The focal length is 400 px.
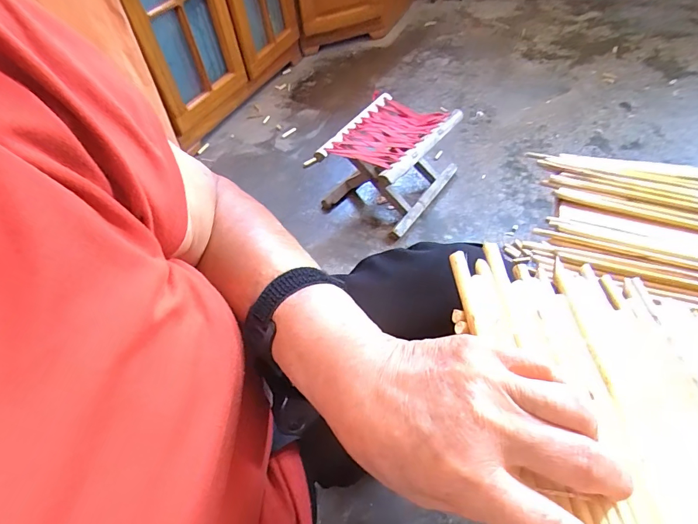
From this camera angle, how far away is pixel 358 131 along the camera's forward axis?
36.25 inches

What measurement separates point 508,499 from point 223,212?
0.259 metres

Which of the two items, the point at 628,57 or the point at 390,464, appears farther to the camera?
the point at 628,57

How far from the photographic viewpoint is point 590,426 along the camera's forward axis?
17.3 cm

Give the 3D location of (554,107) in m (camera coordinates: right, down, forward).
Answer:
(0.627, -0.470, 1.229)

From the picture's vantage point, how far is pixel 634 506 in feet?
0.646

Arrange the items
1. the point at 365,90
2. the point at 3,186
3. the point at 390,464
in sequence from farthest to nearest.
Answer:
the point at 365,90
the point at 390,464
the point at 3,186

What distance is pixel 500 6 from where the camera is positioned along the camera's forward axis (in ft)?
6.181

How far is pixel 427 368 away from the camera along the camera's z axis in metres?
0.198

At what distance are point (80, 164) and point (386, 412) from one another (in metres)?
0.182

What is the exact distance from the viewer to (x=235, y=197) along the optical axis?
12.83 inches

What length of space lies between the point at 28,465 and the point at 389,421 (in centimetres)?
14.4

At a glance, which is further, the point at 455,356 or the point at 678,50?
the point at 678,50

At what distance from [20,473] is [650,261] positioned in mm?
641

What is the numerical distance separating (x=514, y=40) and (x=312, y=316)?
180.1cm

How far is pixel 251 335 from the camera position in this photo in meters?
0.263

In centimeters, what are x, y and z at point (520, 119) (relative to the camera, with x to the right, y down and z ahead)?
(52.5, -43.8, 123.2)

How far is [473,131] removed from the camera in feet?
3.930

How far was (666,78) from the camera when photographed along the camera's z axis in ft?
4.191

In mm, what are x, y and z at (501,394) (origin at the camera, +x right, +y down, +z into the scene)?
(67, 58, 178)

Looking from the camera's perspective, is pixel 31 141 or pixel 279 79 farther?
pixel 279 79

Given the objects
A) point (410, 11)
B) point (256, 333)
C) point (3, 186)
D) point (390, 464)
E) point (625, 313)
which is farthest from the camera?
point (410, 11)

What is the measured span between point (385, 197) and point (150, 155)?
80.3cm
